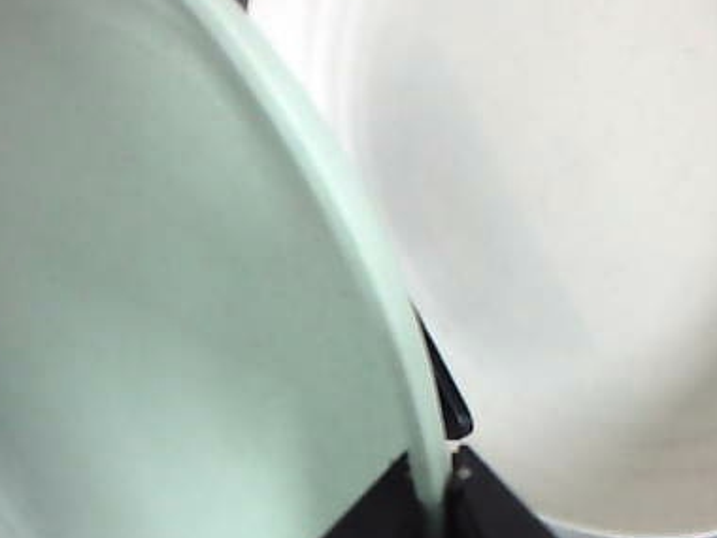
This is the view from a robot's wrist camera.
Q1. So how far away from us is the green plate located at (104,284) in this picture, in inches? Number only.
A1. 6.5

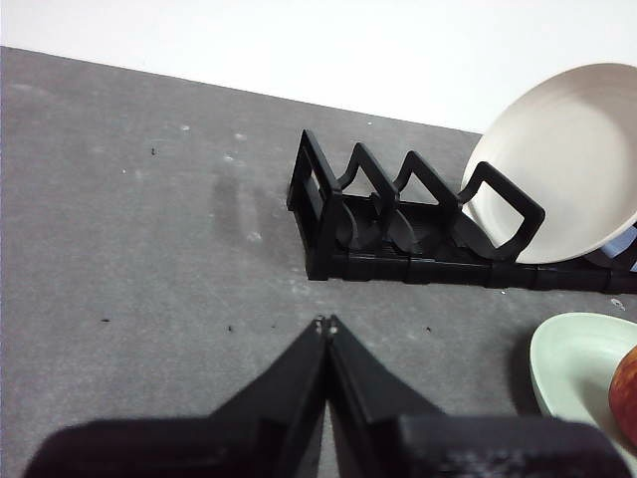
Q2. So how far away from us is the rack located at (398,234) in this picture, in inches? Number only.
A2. 16.1

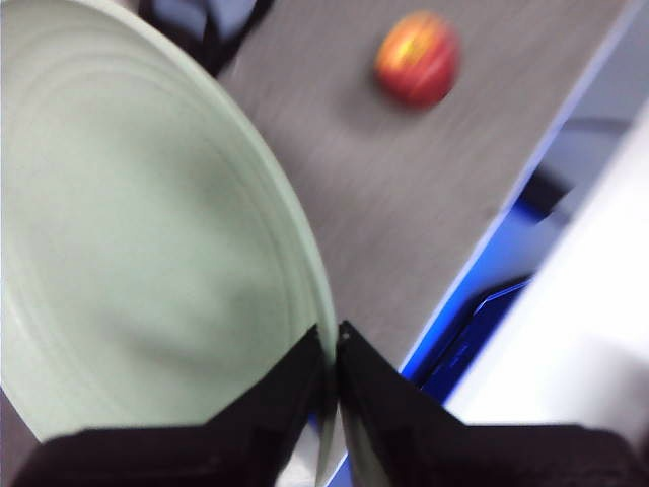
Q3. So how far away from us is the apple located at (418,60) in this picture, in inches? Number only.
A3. 16.3

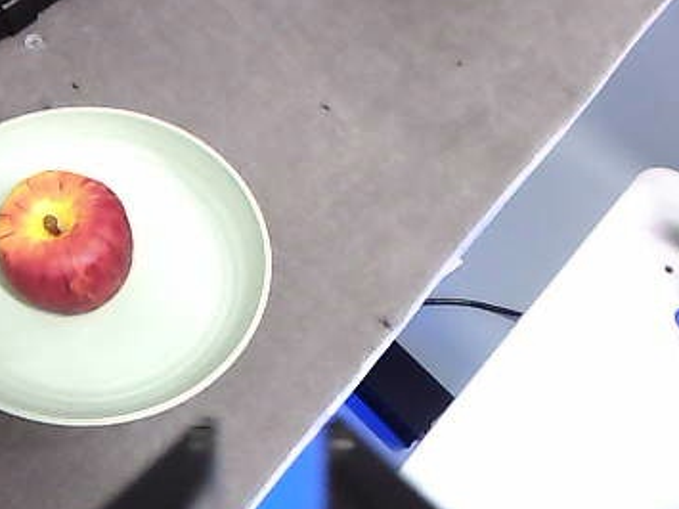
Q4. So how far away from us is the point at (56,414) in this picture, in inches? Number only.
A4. 16.8

